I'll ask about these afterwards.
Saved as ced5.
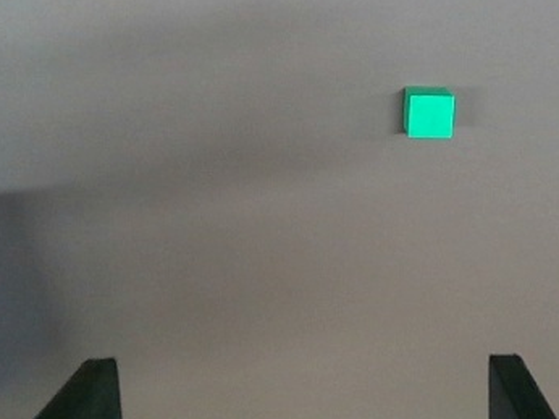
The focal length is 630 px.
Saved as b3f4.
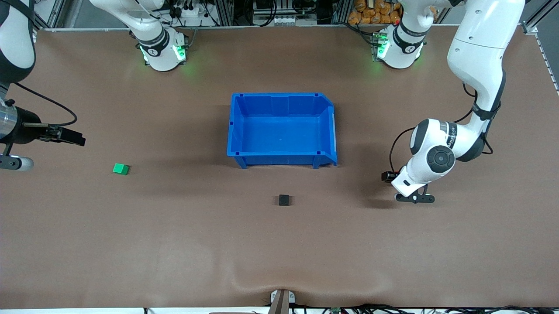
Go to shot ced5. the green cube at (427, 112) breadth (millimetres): 41
